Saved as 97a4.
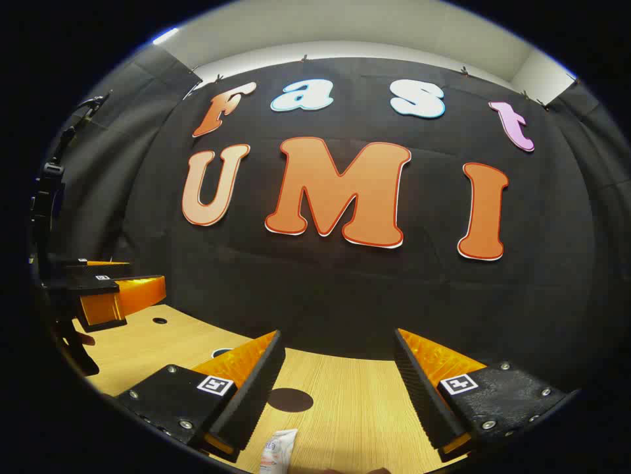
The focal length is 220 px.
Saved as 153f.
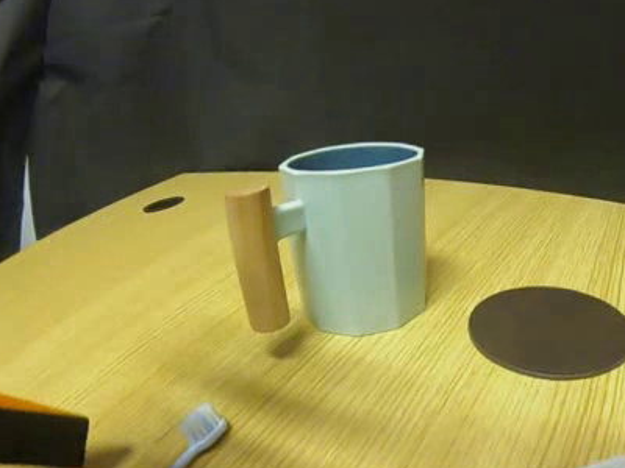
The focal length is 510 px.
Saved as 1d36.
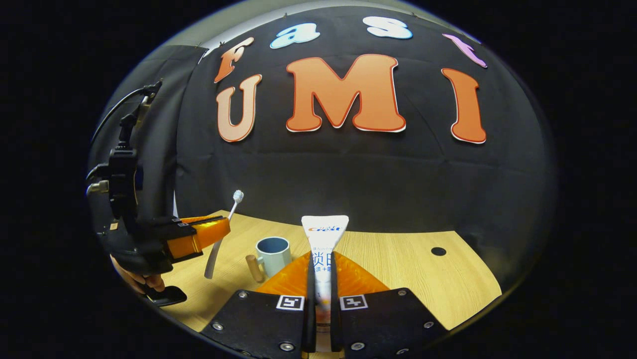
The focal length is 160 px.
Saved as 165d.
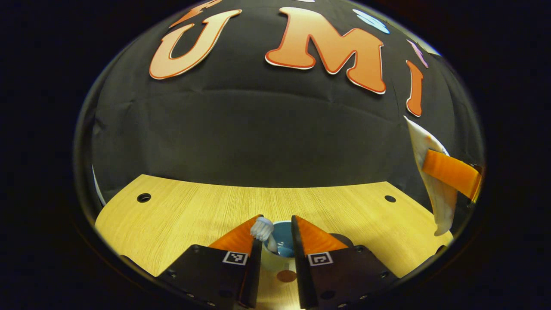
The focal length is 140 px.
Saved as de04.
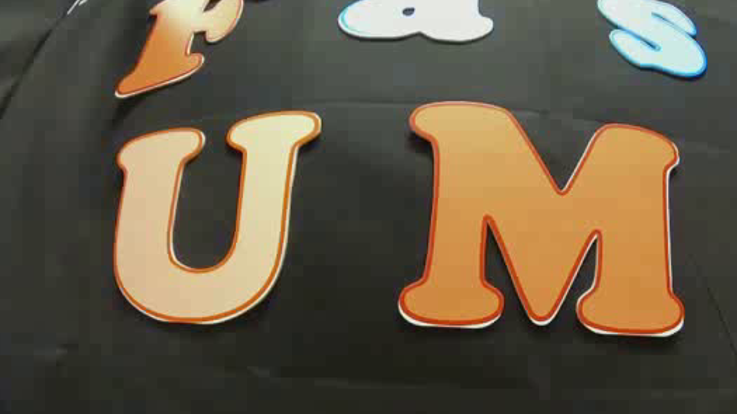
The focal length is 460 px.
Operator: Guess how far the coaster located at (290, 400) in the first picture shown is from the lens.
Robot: about 28.7 cm
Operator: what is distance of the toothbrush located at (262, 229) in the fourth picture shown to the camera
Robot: about 10.4 cm
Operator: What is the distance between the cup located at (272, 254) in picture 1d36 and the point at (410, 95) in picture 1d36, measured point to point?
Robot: about 55.7 cm
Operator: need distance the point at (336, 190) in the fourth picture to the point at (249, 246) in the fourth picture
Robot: about 46.2 cm
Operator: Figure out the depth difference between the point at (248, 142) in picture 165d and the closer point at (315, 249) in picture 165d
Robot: about 28.0 cm
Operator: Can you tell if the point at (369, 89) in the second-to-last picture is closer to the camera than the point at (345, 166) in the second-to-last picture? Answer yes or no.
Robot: yes
